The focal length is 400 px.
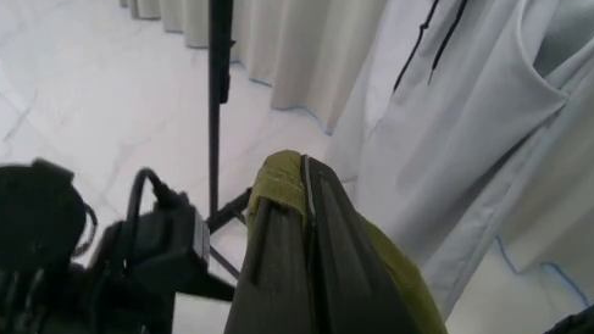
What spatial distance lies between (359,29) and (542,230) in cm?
78.6

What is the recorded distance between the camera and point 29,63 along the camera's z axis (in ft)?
4.887

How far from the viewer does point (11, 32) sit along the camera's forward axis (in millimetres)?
1618

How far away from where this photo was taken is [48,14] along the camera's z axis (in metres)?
1.760

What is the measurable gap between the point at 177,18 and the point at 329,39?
77.9 cm

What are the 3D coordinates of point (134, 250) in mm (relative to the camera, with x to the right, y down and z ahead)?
(-105, 54, 247)

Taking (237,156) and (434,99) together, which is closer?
(434,99)

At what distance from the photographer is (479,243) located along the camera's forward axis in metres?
0.495

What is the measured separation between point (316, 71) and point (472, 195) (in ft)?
3.396

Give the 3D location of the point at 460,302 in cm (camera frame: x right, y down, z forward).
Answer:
(45.0, 37.6, 111.1)

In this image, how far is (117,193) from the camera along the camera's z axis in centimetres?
114.2

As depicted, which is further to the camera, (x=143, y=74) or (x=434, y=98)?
(x=143, y=74)

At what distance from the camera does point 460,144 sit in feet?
1.516

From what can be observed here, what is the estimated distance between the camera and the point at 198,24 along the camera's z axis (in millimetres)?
1643

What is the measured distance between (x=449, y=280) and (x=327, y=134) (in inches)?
39.49

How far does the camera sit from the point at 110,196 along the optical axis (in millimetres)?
1130

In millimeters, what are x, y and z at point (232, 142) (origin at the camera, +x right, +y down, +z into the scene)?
(-230, -89, 1388)

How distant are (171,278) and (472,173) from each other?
364 millimetres

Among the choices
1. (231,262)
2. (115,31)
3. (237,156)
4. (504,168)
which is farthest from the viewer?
(115,31)

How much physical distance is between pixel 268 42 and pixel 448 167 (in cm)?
116.3

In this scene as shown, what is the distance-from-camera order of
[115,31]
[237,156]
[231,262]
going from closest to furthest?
[231,262], [237,156], [115,31]

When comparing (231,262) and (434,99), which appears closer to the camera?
(434,99)

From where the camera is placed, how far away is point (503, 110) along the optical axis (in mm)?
413
